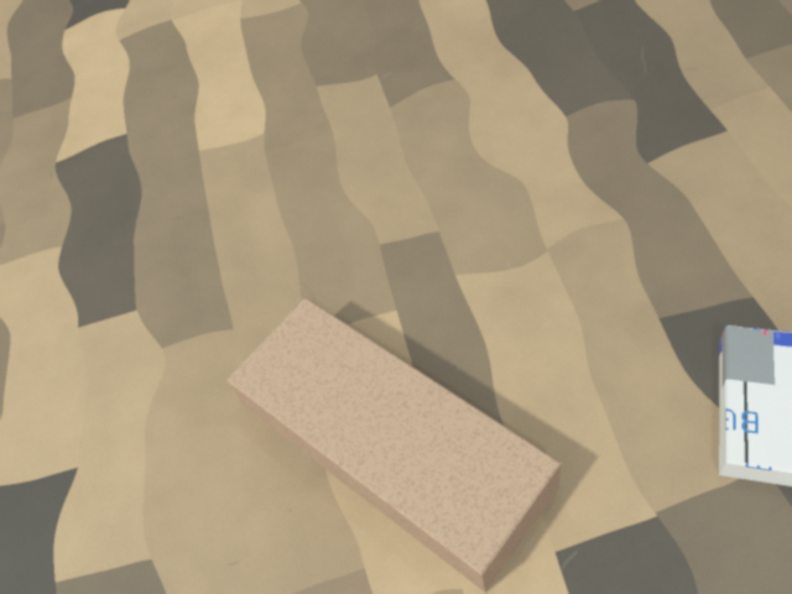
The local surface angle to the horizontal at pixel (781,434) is 0 deg.
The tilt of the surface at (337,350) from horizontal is 0 deg.
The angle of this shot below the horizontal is 56 deg.
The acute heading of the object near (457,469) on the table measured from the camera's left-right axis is 39 deg.
